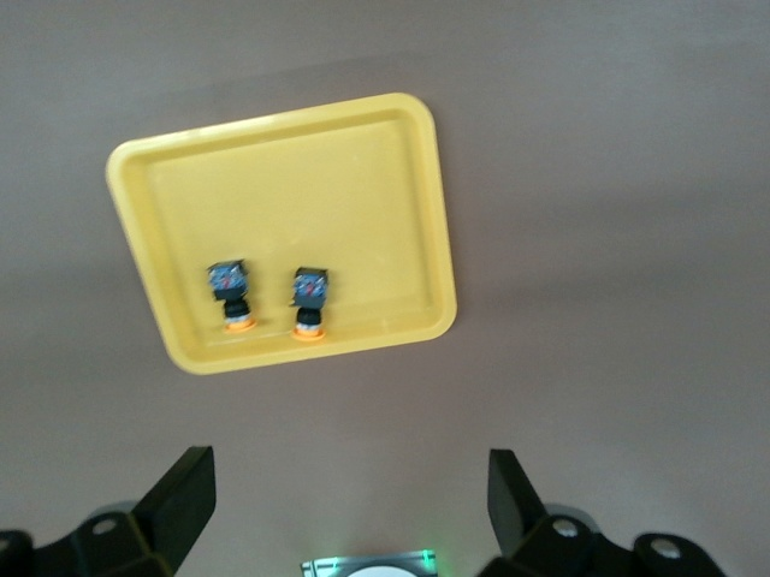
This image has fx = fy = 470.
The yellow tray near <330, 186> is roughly 33.9 centimetres across.
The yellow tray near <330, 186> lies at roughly 50.2 centimetres from the camera.
